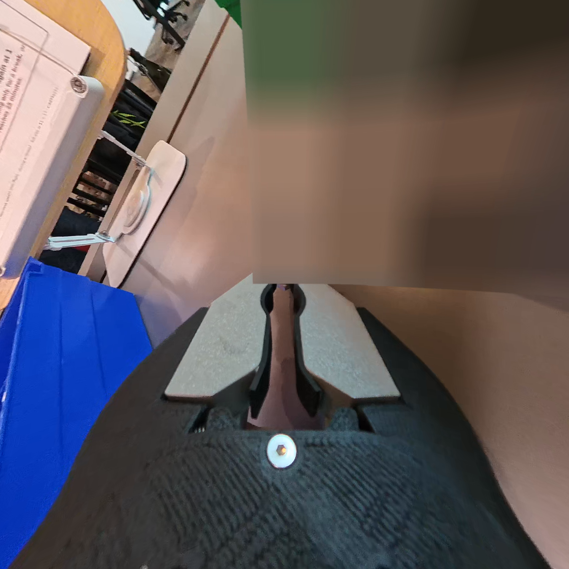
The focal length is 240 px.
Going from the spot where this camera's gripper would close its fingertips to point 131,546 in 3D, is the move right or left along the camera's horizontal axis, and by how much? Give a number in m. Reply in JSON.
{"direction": "left", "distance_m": 0.024}

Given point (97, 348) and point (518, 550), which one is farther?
point (97, 348)

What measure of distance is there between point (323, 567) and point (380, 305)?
0.340ft

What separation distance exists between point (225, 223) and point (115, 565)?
22.1 centimetres

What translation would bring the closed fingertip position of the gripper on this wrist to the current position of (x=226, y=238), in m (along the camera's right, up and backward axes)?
(-0.054, 0.029, -0.071)

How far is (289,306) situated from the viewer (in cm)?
16.0

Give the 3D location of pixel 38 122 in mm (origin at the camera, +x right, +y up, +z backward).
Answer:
(-224, 148, -218)

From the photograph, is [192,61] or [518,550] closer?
[518,550]

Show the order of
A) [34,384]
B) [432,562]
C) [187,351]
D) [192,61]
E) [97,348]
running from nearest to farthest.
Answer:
[432,562] < [187,351] < [34,384] < [97,348] < [192,61]

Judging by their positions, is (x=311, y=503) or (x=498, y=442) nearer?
(x=311, y=503)

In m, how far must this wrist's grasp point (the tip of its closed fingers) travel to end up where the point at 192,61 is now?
0.494

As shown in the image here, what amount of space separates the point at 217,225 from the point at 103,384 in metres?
0.161

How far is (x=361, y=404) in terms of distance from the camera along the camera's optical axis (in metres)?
0.063

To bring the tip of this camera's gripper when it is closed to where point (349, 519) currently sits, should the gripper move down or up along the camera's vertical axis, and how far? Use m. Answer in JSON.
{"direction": "down", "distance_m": 0.055}

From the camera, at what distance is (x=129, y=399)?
6.3 cm

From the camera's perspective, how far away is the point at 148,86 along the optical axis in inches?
135.28

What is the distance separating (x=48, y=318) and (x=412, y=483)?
0.855 feet

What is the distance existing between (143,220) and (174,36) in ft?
14.747

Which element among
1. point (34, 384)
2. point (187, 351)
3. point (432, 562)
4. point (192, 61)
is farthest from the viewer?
point (192, 61)

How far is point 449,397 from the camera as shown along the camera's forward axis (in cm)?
6.4

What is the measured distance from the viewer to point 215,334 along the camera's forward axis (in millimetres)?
83

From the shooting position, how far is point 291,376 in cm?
14.5

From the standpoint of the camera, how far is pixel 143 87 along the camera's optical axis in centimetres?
355.1

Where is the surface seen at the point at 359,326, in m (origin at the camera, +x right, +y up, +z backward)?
(0.027, -0.015, -0.087)

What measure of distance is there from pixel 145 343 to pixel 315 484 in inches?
10.01

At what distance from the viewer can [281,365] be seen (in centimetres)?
15.1

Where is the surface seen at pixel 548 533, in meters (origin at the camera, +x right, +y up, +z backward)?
(0.083, -0.079, -0.076)
